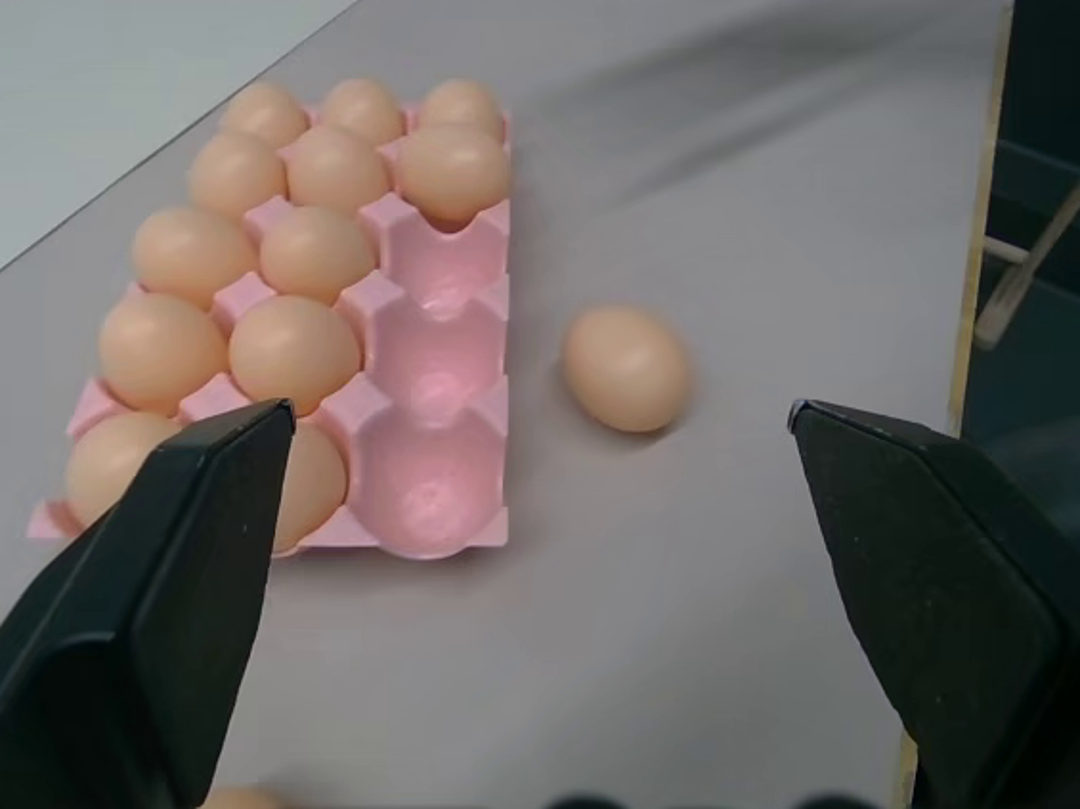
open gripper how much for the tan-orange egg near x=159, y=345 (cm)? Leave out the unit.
3.6
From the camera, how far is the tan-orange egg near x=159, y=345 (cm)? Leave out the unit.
23.2
